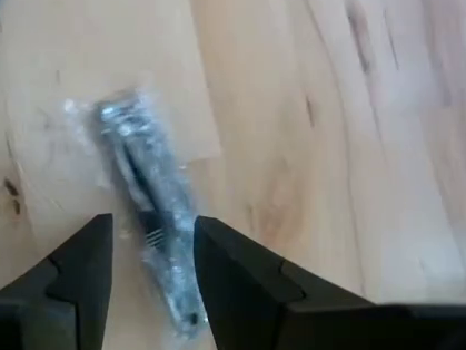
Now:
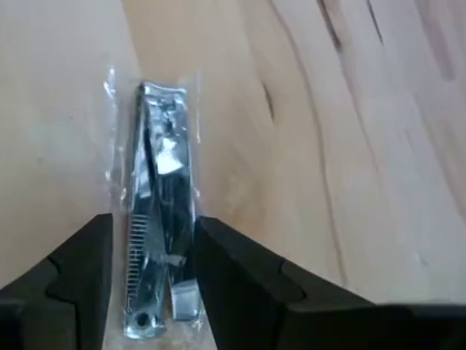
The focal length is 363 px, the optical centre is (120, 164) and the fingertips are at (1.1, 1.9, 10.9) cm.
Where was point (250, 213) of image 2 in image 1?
[291, 214]
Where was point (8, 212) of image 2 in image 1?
[80, 199]
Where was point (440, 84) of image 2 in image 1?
[441, 109]
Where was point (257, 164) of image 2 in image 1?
[298, 169]
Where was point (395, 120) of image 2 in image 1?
[405, 138]
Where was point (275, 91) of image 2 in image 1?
[315, 104]
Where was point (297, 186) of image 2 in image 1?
[329, 191]
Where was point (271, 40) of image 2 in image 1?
[314, 58]
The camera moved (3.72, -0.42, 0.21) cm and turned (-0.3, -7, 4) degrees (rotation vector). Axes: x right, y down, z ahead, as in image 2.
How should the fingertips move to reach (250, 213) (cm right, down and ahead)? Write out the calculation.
Same point in image 1: (291, 214)
Lens distortion: small
Corrected for the turn = (291, 214) rotated by (0.3, 7, -4) degrees = (352, 201)
Shift in x = 352 − 250 = 102 px
Pixels from centre = 352 − 120 = 232 px
Depth = (focal length × move right − pixels from centre × move ahead) / shift = (363 × 3.72 − 232 × 0.21) / 102 = (1350.36 − 48.72) / 102 = 1301.64 / 102 = 12.8 cm
Right of the camera = (x − centre x) × depth / focal length = (250 − 120) × 12.8 / 363 = 4.6 cm
Down from the camera = (y − centre y) × depth / focal length = (213 − 164) × 12.8 / 363 = 1.7 cm
From the fingertips = (right, down, depth) − fingertips = (4.6, 1.7, 12.8) − (1.1, 1.9, 10.9) = (3.5, -0.2, 1.9) cm
Between the fingers? no
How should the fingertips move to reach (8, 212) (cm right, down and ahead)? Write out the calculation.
Same point in image 1: (80, 199)
Lens distortion: small
Corrected for the turn = (80, 199) rotated by (0.3, 7, -4) degrees = (127, 198)
Shift in x = 127 − 8 = 119 px
Pixels from centre = 127 − 120 = 7 px
Depth = (focal length × move right − pixels from centre × move ahead) / shift = (363 × 3.72 − 7 × 0.21) / 119 = (1350.36 − 1.47) / 119 = 1348.89 / 119 = 11.3 cm
Right of the camera = (x − centre x) × depth / focal length = (8 − 120) × 11.3 / 363 = -3.5 cm
Down from the camera = (y − centre y) × depth / focal length = (212 − 164) × 11.3 / 363 = 1.5 cm
From the fingertips = (right, down, depth) − fingertips = (-3.5, 1.5, 11.3) − (1.1, 1.9, 10.9) = (-4.6, -0.4, 0.4) cm
Between the fingers? maybe
